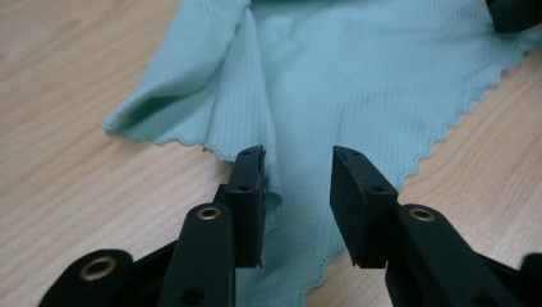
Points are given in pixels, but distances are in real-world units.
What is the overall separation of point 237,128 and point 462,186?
0.11m

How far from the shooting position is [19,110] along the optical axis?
156mm

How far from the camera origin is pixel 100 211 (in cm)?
12.7

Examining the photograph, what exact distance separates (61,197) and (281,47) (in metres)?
0.14

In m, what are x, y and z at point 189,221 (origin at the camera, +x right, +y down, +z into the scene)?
(-0.019, 0.016, 0.066)

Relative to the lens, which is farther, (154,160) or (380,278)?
(154,160)

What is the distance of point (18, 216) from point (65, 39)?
0.12 m

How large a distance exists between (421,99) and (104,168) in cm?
17.1

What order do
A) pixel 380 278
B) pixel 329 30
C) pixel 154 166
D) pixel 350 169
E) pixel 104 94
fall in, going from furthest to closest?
pixel 329 30 → pixel 104 94 → pixel 154 166 → pixel 380 278 → pixel 350 169

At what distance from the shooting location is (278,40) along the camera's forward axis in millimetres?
178

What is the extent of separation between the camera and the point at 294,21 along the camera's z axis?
18.8 cm

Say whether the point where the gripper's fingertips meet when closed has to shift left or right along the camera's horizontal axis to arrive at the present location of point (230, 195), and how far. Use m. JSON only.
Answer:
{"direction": "left", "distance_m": 0.020}

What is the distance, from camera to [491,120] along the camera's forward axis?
14.7 cm

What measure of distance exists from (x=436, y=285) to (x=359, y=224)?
0.03 metres

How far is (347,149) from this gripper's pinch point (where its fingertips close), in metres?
0.03

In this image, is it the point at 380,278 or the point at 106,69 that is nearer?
the point at 380,278

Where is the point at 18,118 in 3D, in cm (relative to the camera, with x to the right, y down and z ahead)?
(-14.1, -2.0, 15.4)

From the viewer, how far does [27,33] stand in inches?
7.45

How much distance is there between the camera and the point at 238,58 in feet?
0.53

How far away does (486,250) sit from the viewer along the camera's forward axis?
11.5 cm

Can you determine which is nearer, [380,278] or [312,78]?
[380,278]

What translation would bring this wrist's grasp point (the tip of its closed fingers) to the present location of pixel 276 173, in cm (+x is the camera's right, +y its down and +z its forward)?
(-0.7, 0.0, 0.0)

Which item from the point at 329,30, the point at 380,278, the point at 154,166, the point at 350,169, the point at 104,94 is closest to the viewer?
the point at 350,169

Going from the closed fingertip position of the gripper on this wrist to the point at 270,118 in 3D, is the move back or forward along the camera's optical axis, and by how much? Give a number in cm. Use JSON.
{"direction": "forward", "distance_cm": 2.7}

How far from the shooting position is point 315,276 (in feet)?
0.37

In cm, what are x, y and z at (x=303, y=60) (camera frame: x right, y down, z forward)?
(2.0, -5.7, 16.9)

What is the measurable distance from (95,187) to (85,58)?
0.10m
